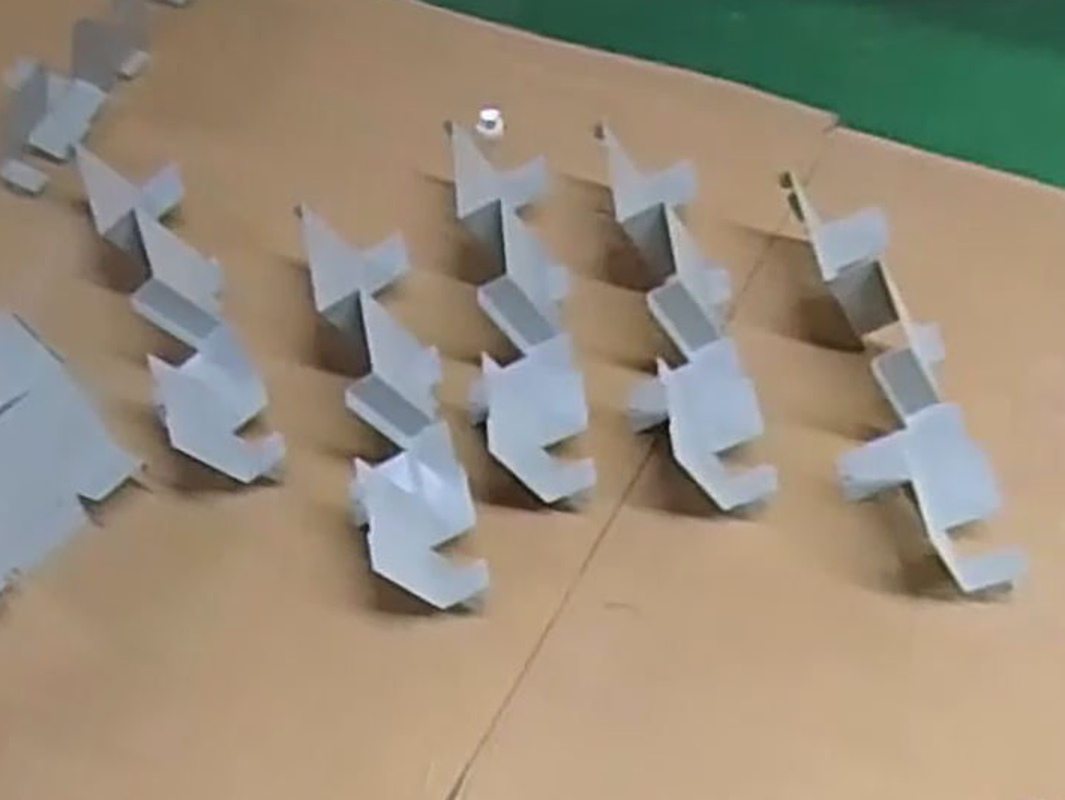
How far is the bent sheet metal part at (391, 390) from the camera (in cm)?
76.0
